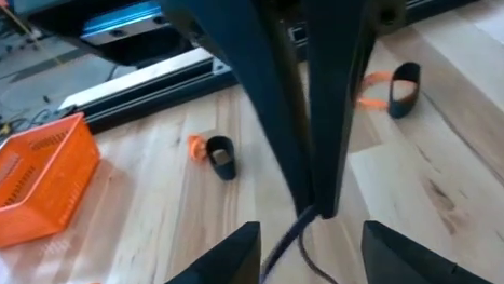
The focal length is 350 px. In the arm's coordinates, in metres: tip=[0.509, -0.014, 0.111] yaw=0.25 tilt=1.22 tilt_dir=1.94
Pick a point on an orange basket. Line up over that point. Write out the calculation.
Orange basket: at (14, 206)
Going straight down, the gripper lands at: (316, 238)
Offset right in the picture ≈ -0.288 m
Offset up in the picture ≈ 0.151 m
Picture right, in the arm's axes = (cos(yaw), sin(yaw)) = (cos(0.25), sin(0.25)) = (0.969, 0.247)
Picture up, in the arm's axes = (-sin(yaw), cos(yaw)) = (-0.247, 0.969)
Move = offset right × picture right + offset up × picture up = -0.288 × (0.969, 0.247) + 0.151 × (-0.247, 0.969) = (-0.316, 0.075) m
New position = tip + move = (0.509, -0.014) + (-0.316, 0.075) = (0.193, 0.061) m
Length of the move = √((-0.316)² + 0.075²) = 0.325 m
Lined up already (within 0.02 m)? 0.325 ≥ 0.02, so no
